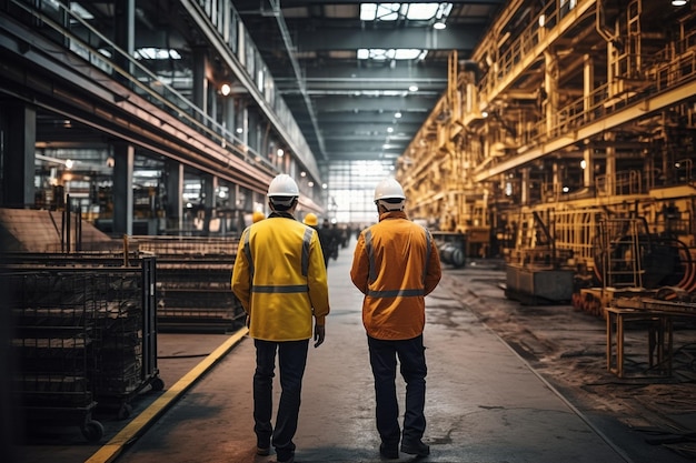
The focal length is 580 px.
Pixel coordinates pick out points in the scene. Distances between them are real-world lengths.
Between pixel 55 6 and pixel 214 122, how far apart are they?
6.96 meters

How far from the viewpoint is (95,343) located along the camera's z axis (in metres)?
4.73

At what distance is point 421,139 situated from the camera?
50938mm

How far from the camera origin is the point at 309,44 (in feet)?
95.0

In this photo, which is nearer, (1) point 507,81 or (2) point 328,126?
(1) point 507,81

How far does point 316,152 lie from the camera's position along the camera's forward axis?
72.8 meters

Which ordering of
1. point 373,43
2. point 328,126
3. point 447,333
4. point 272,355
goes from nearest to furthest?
point 272,355, point 447,333, point 373,43, point 328,126

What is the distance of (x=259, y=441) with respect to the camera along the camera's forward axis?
412 cm

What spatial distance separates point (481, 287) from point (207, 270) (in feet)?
32.9

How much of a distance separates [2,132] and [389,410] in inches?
395

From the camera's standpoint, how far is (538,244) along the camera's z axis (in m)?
15.1

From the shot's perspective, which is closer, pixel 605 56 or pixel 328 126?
pixel 605 56

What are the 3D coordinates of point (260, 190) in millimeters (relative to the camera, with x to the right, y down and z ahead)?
(-5437, -2563, 36312)

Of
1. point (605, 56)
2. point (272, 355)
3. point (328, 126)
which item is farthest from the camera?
point (328, 126)

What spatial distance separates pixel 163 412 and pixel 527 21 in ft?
84.4

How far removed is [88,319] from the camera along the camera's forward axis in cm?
470

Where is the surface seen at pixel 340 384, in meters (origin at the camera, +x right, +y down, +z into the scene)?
(-0.08, 1.60, 6.09)

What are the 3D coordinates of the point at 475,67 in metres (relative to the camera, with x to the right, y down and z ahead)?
(7.19, -9.30, 32.94)

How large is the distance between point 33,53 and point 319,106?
3408 cm

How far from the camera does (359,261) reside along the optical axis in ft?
14.0

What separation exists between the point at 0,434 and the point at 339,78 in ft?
112

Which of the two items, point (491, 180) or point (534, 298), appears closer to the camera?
point (534, 298)

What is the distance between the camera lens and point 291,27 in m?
29.1
